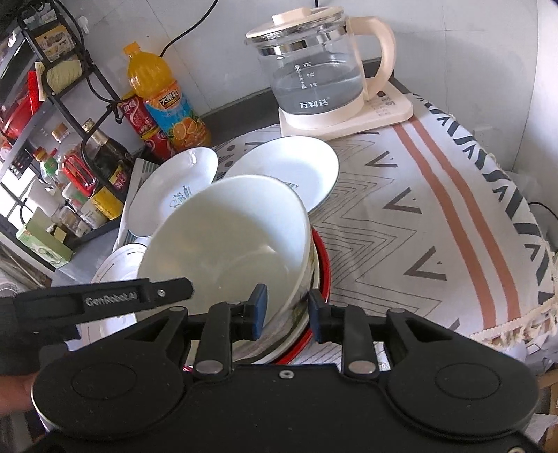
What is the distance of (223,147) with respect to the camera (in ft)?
1.596

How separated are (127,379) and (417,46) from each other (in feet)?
2.212

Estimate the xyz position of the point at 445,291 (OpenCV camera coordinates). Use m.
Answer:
(0.155, 0.060, 0.215)

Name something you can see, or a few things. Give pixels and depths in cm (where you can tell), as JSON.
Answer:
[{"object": "large white bowl", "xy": [227, 237], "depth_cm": 20.9}, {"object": "red-rimmed bowl", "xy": [325, 258]}, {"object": "orange drink bottle", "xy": [167, 105], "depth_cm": 41.5}, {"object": "glass kettle", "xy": [314, 80]}, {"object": "lettered plate", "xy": [296, 174], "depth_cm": 36.5}, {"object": "blue-print plate", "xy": [174, 195], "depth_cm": 45.1}]

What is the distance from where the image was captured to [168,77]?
0.392 metres

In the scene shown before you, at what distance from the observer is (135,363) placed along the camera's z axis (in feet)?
0.168

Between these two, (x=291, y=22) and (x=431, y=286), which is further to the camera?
(x=291, y=22)

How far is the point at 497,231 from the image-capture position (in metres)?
0.218

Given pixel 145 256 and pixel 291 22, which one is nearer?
pixel 145 256

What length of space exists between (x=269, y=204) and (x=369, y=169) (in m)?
0.204

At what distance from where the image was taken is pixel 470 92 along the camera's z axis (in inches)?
19.74

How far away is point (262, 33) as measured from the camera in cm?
26.9

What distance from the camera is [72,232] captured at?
1.685ft

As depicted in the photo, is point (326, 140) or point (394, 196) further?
point (326, 140)

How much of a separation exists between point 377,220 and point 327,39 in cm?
24.8

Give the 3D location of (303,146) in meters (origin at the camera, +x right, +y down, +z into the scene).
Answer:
(0.025, -0.124, 0.368)

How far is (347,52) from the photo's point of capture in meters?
0.297

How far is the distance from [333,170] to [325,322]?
0.829 feet
